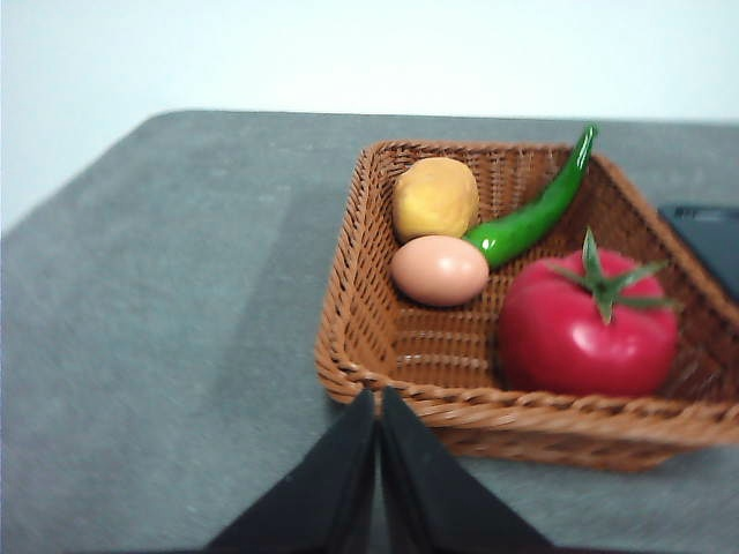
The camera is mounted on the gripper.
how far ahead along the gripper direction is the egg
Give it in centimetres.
approx. 18.6 cm
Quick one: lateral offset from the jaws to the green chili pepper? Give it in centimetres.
right: 11.5 cm
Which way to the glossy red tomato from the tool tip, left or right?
right
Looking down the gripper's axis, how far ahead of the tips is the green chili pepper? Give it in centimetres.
approx. 26.9 cm
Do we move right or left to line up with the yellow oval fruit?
right
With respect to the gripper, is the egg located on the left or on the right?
right
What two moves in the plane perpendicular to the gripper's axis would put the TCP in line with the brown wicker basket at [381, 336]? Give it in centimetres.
right: 0.1 cm, down: 5.9 cm
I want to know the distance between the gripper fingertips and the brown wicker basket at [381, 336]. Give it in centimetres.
approx. 16.3 cm
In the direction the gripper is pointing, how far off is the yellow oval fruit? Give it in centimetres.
approx. 23.9 cm
